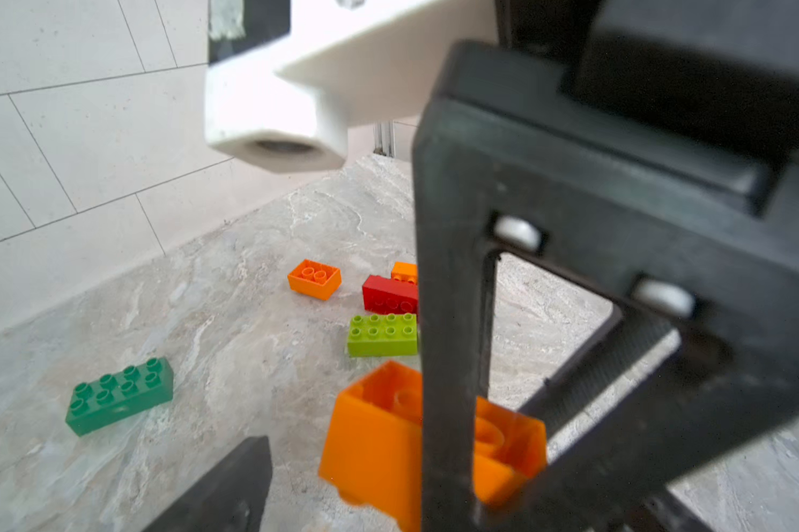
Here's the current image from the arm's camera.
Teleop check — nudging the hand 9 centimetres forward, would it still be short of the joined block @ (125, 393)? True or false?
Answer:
True
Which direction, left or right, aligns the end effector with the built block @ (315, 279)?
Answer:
left
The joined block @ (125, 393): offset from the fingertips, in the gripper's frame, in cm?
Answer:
23.2 to the left, then 13.4 down, then 13.5 forward
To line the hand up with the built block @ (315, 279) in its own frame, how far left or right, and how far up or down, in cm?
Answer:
12.0 to the left, then 11.8 down
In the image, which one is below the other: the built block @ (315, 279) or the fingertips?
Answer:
The fingertips
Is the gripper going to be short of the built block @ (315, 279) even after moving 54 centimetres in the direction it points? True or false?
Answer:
False
